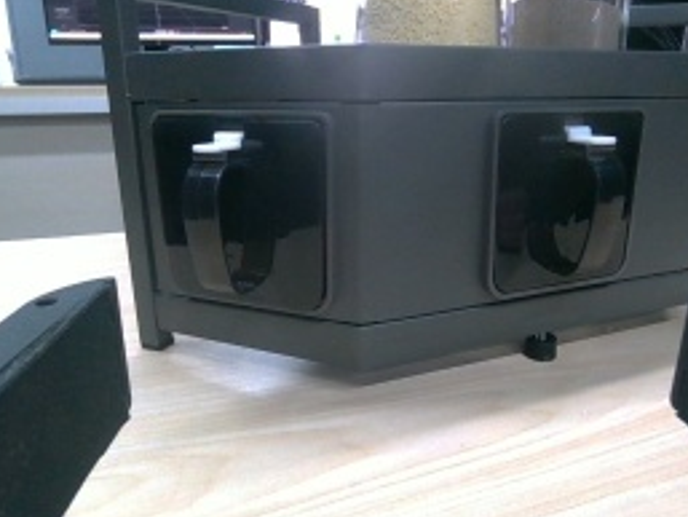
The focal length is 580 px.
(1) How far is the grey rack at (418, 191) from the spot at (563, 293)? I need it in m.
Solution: About 0.096 m.
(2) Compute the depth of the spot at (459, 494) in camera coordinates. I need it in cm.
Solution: About 17.7 cm.
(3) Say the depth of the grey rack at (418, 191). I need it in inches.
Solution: About 8.7 in.
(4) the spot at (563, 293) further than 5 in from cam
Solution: Yes.
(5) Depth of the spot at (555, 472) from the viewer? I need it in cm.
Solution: About 18.6 cm.
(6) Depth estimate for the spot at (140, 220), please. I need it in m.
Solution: About 0.252 m.
